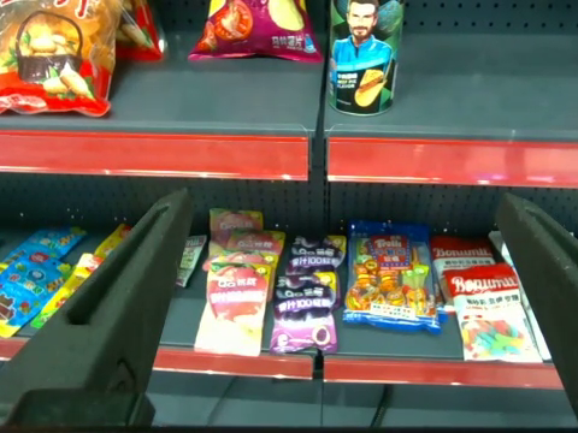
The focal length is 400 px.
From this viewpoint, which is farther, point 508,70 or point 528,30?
point 528,30

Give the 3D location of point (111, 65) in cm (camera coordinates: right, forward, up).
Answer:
(-19.4, 45.4, 16.6)

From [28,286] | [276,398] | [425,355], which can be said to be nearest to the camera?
[425,355]

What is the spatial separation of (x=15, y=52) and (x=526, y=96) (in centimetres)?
53.0

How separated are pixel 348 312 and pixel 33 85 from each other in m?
0.520

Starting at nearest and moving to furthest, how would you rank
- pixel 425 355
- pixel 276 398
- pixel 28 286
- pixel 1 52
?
pixel 1 52 < pixel 425 355 < pixel 28 286 < pixel 276 398

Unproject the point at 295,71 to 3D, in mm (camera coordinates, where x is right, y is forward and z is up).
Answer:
(9, 486, 175)

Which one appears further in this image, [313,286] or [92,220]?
[92,220]

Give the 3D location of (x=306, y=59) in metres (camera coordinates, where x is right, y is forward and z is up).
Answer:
(0.023, 0.508, 0.199)

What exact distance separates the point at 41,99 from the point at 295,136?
262mm

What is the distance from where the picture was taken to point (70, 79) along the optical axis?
1.342 ft

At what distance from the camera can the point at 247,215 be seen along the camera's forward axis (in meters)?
0.831

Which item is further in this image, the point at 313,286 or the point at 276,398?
the point at 276,398

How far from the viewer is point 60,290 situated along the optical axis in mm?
771

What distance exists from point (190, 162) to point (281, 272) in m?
0.410

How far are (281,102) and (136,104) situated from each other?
151mm

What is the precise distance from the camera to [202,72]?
0.493 m

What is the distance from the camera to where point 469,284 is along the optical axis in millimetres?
677

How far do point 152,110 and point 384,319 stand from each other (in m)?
0.471

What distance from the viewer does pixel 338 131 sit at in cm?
36.6

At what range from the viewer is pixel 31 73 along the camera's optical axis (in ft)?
1.362

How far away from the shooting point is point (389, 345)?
2.103 ft

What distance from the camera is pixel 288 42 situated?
0.497m
